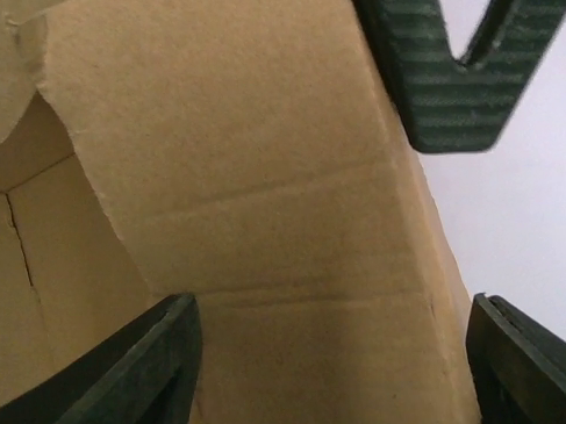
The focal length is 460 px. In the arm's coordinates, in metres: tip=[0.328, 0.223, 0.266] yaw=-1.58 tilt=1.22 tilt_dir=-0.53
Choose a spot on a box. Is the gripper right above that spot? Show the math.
Box: pixel (208, 146)
Going straight down, the gripper lands at: (334, 321)
Offset right in the picture ~ -0.039 m
Offset up in the picture ~ 0.024 m
Picture right, in the arm's axes = (cos(yaw), sin(yaw)) = (cos(-1.58), sin(-1.58)) = (-0.009, -1.000)
Picture up, in the arm's axes = (-sin(yaw), cos(yaw)) = (1.000, -0.009)
Move = offset right * picture right + offset up * picture up = -0.039 * (-0.009, -1.000) + 0.024 * (1.000, -0.009) = (0.024, 0.039) m
Goal = tip + move = (0.328, 0.223) + (0.024, 0.039) = (0.352, 0.262) m
Length of the move = sqrt(0.024**2 + 0.039**2) = 0.046 m
Lined up (within 0.02 m)? 0.046 >= 0.02, so no
